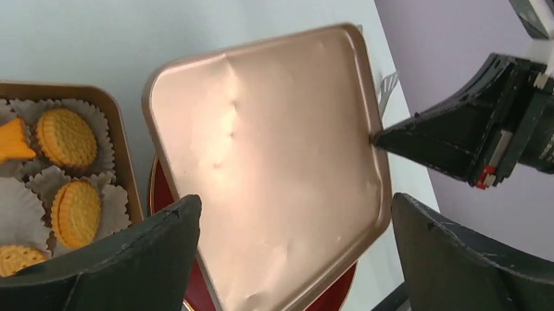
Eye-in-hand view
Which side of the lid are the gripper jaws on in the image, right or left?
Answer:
Right
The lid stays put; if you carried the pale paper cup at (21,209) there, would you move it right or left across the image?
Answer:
Right
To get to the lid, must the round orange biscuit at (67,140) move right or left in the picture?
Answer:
Right
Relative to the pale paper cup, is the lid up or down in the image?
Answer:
Up
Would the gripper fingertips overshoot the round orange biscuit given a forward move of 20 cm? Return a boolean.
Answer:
True
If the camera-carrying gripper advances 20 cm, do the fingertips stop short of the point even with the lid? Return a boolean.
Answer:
False
